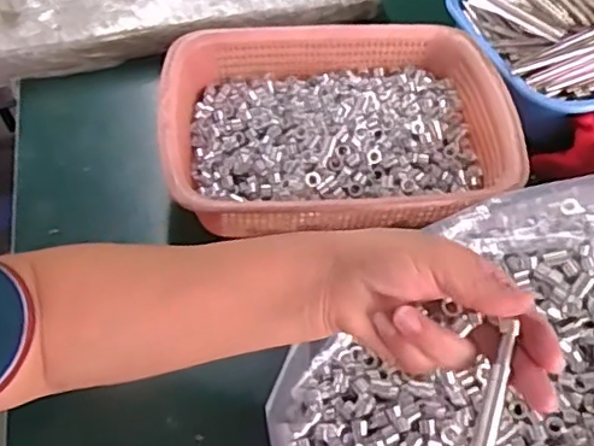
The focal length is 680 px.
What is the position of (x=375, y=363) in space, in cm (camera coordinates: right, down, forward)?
(5.5, 9.8, 48.3)

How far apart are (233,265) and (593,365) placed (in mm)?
243

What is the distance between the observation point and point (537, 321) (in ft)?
1.27

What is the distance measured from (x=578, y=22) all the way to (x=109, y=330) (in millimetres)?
510

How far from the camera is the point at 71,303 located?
0.41m

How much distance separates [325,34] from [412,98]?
10.1 centimetres

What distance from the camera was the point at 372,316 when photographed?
39.1cm

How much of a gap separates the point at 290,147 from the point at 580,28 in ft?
0.99

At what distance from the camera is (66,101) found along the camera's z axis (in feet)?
2.14

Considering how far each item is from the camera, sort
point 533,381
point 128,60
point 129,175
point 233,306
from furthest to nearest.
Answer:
point 128,60 → point 129,175 → point 233,306 → point 533,381

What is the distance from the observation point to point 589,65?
0.61m

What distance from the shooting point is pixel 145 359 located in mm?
432

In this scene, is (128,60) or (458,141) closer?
(458,141)

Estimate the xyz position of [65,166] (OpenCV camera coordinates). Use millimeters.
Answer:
(-207, -50, 607)

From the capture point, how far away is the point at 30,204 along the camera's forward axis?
1.950 feet

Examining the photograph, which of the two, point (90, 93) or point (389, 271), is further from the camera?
point (90, 93)

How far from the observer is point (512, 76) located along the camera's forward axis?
0.60 metres

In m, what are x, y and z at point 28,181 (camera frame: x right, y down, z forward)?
(-0.238, -0.037, 0.600)

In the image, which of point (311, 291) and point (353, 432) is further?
point (353, 432)

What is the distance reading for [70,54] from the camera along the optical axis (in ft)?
2.19

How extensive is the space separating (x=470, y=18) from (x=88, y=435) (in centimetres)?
50.4

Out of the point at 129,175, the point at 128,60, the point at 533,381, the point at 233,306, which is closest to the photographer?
the point at 533,381

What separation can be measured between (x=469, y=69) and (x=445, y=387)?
12.41 inches
